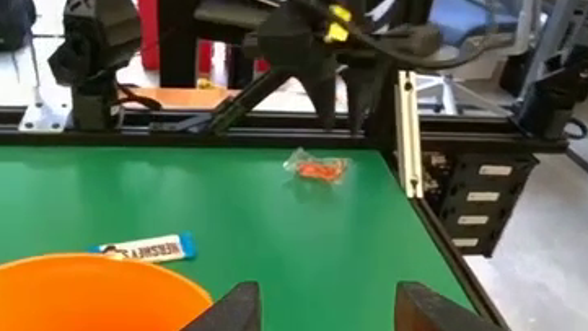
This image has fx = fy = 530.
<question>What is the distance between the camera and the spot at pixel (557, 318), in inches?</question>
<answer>approximately 65.1 in</answer>
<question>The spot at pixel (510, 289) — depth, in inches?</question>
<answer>approximately 68.5 in</answer>
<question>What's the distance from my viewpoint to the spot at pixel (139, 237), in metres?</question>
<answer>approximately 0.494 m</answer>
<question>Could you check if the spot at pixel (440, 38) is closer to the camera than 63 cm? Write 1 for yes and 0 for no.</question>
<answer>1</answer>
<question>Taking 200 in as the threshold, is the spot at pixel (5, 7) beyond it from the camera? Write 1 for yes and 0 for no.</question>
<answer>0</answer>
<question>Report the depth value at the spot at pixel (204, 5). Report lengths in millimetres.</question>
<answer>approximately 940 mm</answer>
